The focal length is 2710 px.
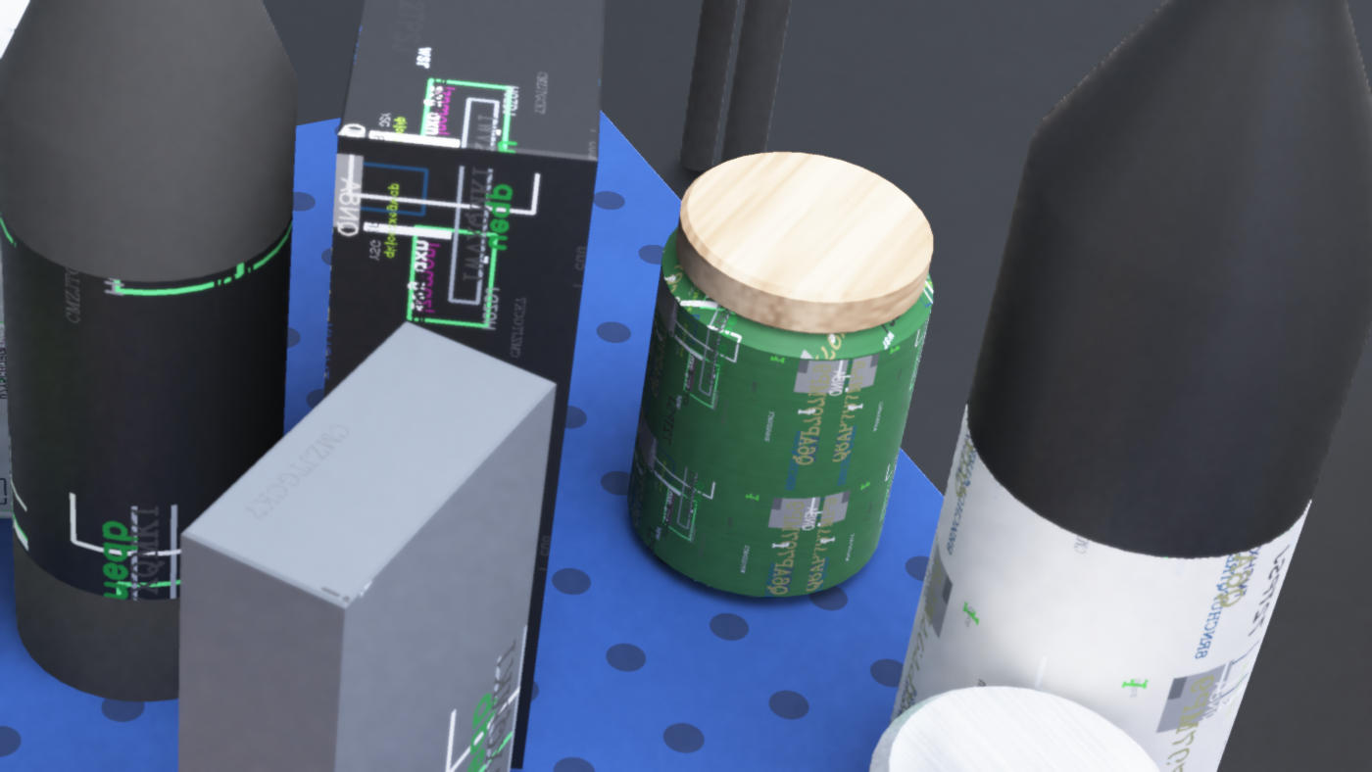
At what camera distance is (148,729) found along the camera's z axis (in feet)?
2.52

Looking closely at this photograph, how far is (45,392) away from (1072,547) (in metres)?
0.27

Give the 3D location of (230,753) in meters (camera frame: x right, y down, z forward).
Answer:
(-0.101, 0.081, 0.598)

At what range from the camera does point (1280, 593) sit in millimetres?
1855

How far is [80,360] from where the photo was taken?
2.302ft

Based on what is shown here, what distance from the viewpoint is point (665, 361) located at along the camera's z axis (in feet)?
2.65

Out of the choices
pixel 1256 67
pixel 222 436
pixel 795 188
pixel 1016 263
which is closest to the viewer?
pixel 1256 67

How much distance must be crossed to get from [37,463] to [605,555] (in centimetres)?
19.3

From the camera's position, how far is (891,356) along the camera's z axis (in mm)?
790

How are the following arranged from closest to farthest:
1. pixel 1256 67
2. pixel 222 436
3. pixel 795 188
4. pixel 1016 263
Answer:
pixel 1256 67 → pixel 1016 263 → pixel 222 436 → pixel 795 188

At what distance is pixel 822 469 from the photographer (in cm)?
80.6

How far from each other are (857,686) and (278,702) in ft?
0.91

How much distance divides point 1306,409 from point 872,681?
0.760ft

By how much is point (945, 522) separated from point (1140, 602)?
61 millimetres

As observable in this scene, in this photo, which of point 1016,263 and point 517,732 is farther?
point 517,732

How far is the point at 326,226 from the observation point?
3.182 feet

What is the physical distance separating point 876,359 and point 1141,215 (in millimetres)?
198

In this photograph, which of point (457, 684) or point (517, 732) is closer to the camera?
point (457, 684)

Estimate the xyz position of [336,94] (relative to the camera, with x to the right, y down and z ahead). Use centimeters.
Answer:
(-28.4, -23.7, 219.9)

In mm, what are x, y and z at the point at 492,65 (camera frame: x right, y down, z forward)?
(-48, -80, 671)

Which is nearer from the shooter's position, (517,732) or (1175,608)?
(1175,608)

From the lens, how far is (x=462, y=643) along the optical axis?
629 mm

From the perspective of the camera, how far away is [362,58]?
0.67 m
